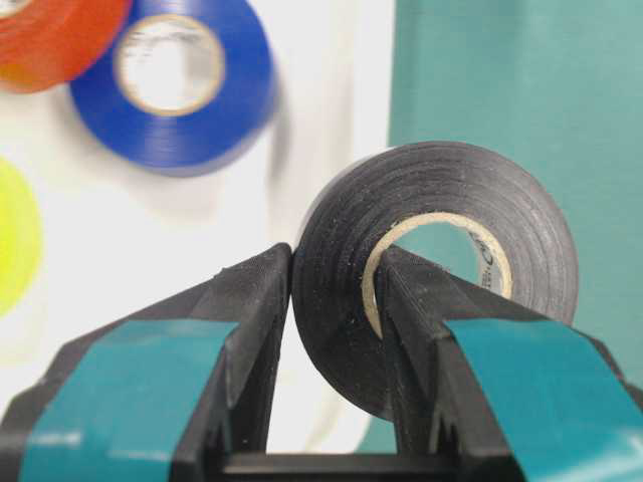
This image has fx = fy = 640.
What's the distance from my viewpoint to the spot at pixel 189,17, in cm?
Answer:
The spot at pixel 189,17 sits about 22.5 centimetres away.
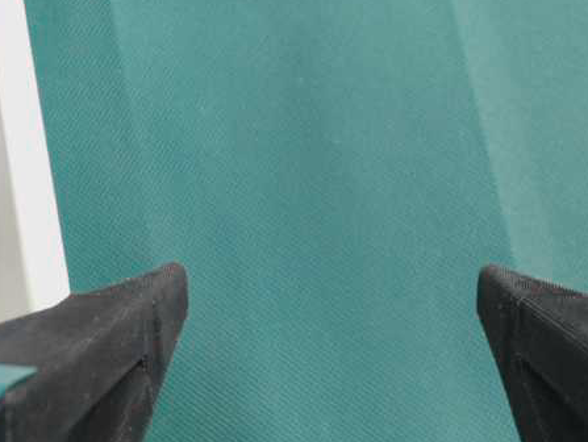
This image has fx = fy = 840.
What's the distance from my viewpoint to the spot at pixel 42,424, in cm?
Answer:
The spot at pixel 42,424 sits about 10.4 centimetres away.
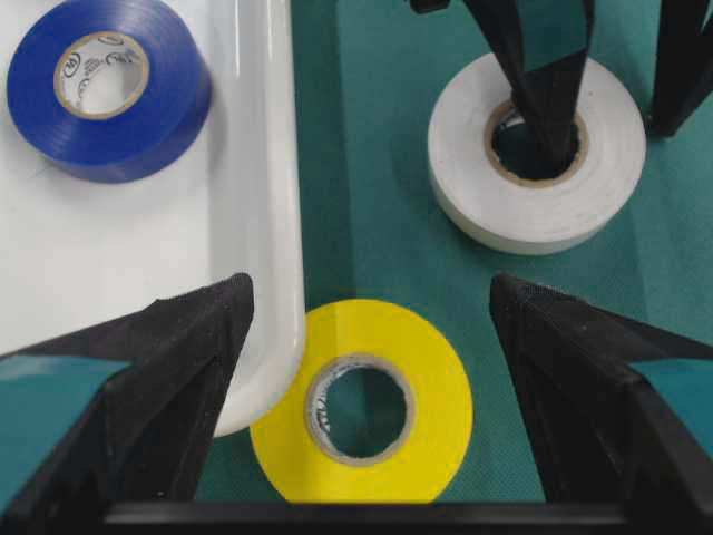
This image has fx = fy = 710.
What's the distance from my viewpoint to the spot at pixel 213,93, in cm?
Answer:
The spot at pixel 213,93 sits about 28.5 centimetres away.
